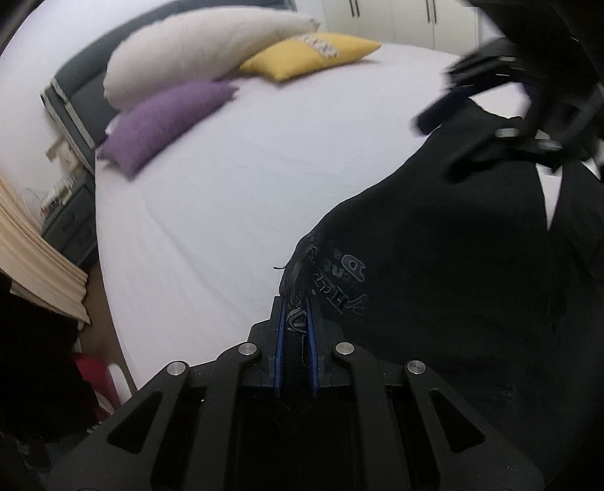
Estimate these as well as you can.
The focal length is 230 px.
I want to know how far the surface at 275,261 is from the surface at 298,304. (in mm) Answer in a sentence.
That's roughly 120 mm.
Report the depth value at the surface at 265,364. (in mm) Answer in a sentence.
It's roughly 73 mm from the lens.
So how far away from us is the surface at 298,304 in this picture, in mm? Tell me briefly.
110 mm or so.
